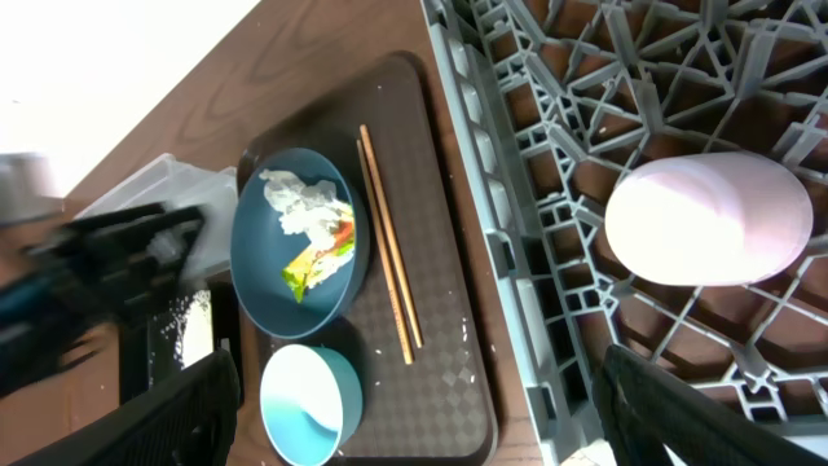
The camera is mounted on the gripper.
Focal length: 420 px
Operator: The racked pink cup — how much sideways and how much up or down to line up? (Unit: centimeters) Roughly is fine.
Robot: right 12 cm / up 1 cm
Operator: Depth reading at the racked pink cup? (Unit: centimeters) Roughly is fine.
Robot: 17 cm
